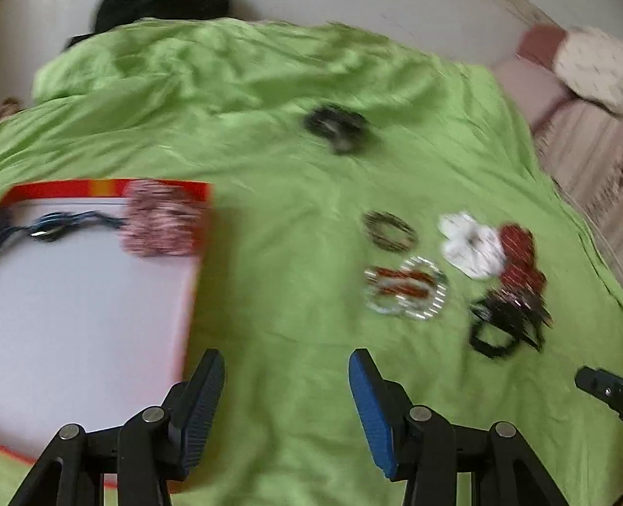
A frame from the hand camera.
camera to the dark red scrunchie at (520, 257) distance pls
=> ~11.2in
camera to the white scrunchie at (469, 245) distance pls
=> ~12.1in
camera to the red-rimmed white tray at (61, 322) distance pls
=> ~6.4in
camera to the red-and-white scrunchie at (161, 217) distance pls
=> ~8.7in
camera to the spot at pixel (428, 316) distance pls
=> ~10.0in
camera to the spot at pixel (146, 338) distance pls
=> ~7.1in
